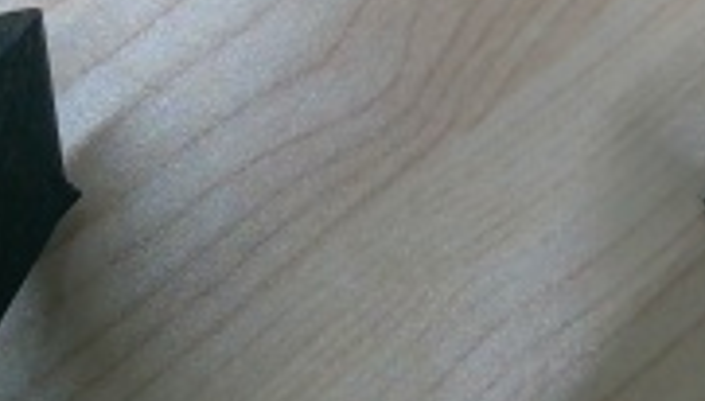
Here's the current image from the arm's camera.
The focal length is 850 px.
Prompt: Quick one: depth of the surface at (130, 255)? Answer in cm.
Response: 10.3 centimeters, roughly.

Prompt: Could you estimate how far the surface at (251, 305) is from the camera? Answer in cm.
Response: The camera is 10.2 centimeters from the surface at (251, 305).

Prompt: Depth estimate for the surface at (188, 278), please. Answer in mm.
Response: I'd estimate 102 millimeters.

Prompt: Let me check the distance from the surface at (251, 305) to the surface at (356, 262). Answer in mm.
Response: Approximately 13 millimeters.

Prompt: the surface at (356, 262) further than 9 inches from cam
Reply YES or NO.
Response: NO

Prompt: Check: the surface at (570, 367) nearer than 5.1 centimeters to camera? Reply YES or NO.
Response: NO

